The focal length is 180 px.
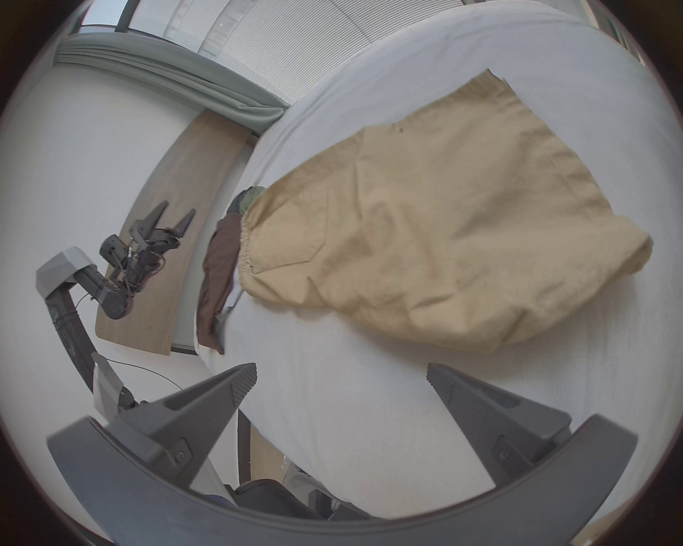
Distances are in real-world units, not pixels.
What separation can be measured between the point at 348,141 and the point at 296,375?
0.314 m

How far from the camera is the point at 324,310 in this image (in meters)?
0.202

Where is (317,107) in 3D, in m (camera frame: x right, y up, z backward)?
(-0.077, 0.554, -0.483)

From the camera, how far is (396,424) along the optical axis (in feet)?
0.377

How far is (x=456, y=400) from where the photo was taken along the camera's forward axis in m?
0.065

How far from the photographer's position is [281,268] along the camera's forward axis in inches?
9.36

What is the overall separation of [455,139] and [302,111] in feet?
2.402

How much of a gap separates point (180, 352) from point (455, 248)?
1072 millimetres

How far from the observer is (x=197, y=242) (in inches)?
31.47

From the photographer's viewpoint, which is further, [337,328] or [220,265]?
[220,265]

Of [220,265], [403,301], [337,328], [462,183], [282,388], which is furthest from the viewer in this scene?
[220,265]

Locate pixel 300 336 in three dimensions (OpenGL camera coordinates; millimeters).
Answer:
(-48, -76, -215)

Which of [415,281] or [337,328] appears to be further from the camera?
[337,328]

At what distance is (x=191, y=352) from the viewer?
2.296 ft

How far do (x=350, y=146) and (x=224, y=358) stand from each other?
50.3cm

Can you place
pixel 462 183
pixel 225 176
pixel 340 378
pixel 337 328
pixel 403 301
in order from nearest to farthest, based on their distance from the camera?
1. pixel 403 301
2. pixel 462 183
3. pixel 340 378
4. pixel 337 328
5. pixel 225 176

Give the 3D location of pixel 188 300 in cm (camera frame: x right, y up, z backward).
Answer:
(-74.4, -13.2, -73.8)

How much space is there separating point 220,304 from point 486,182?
1.697 feet

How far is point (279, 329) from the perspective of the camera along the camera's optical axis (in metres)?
0.250

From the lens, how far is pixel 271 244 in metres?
0.264

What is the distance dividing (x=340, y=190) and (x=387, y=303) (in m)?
0.167

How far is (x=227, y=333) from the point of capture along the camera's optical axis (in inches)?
15.60

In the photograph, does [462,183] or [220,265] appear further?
[220,265]
